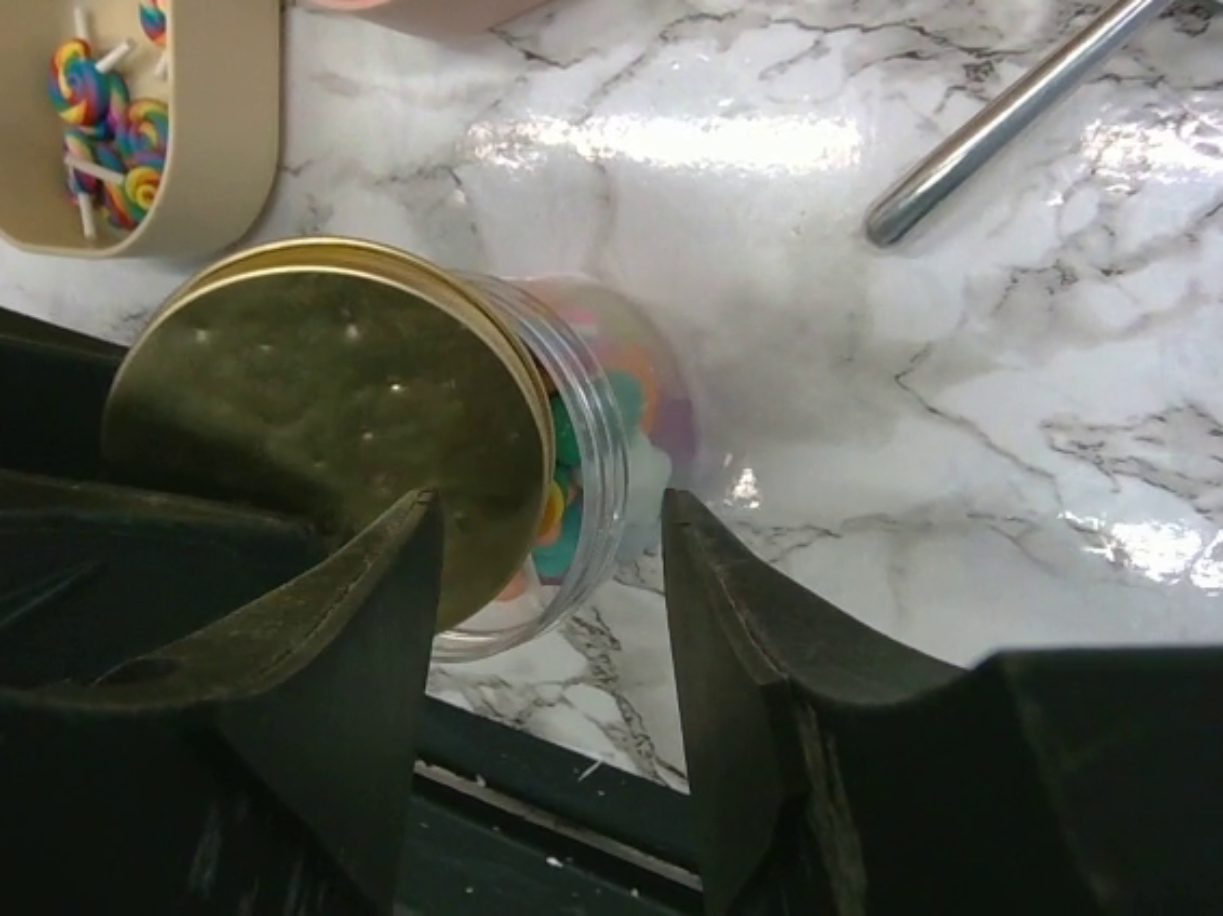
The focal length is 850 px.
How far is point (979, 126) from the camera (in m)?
0.158
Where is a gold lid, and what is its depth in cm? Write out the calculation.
Location: (323, 376)
Opposite edges: (161, 311), (543, 499)
Size in the image = √((543 − 161)² + (499 − 311)²) = 426 px
True size ≈ 7.5 cm
Distance = focal length × true size ÷ size in the image = 850 × 7.5 ÷ 426 = 15.0 cm
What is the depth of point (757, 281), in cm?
20.2
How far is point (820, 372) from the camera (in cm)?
19.8
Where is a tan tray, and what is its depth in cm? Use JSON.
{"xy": [9, 14], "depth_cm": 26.8}
